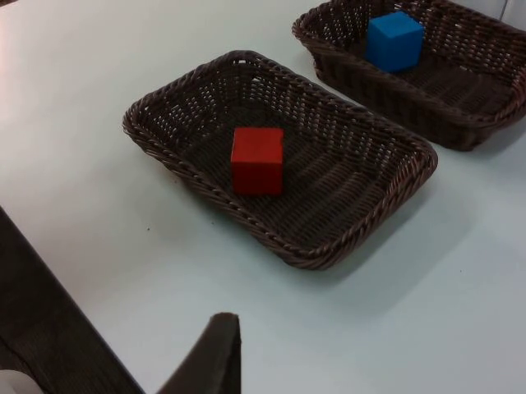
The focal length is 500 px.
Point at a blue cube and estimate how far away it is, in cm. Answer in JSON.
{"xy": [395, 36], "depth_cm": 59.9}
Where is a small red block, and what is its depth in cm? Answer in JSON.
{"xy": [256, 159], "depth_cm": 47.9}
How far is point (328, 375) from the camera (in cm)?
39.6
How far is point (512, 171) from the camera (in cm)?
54.1
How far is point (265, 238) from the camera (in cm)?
42.4
